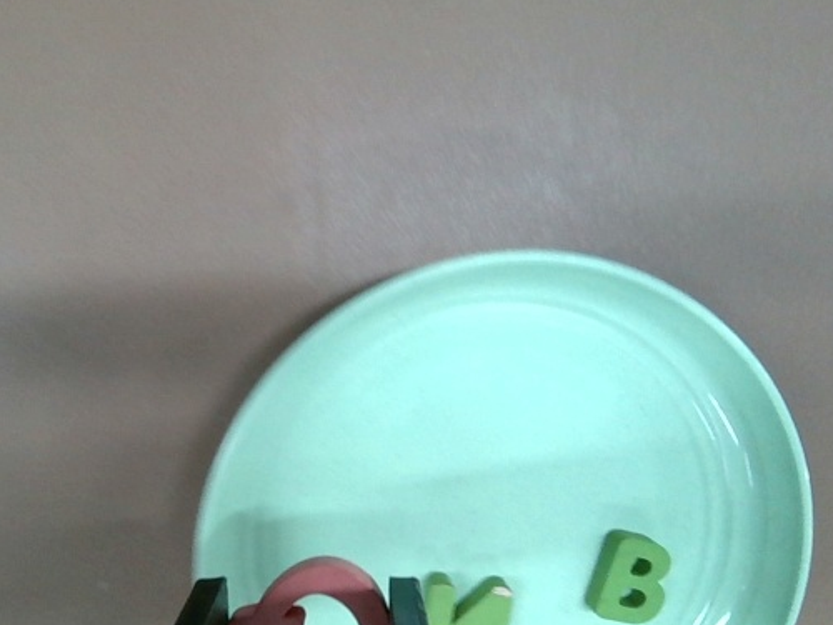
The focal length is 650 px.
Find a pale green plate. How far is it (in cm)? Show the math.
Position in the image: (495, 410)
Endpoints: (260, 383), (808, 555)
Size in pixels = sqrt((808 - 260)^2 + (555 - 383)^2) = 574 px
True size ≈ 18.4 cm
Depth = focal length * true size / size in pixels = 650 * 18.4 / 574 = 20.8 cm
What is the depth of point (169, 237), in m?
0.20
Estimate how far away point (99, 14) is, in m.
0.19
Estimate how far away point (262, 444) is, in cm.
19.8
